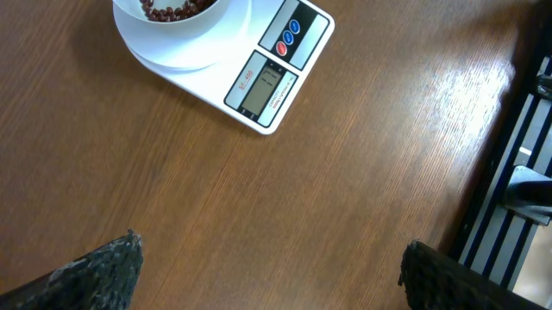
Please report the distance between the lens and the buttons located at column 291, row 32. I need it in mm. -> Roughly 305 millimetres from the viewpoint.
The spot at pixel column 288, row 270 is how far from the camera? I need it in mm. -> I'd estimate 297 millimetres.
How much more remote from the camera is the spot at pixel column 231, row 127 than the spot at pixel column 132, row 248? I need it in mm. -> 224 millimetres, approximately.
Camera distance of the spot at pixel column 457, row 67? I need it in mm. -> Depth: 320 millimetres.
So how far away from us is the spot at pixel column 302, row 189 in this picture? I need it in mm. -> 306 millimetres.
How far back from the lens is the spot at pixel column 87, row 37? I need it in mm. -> The depth is 325 millimetres.
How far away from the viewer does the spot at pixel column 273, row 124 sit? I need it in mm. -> Estimated at 298 millimetres.
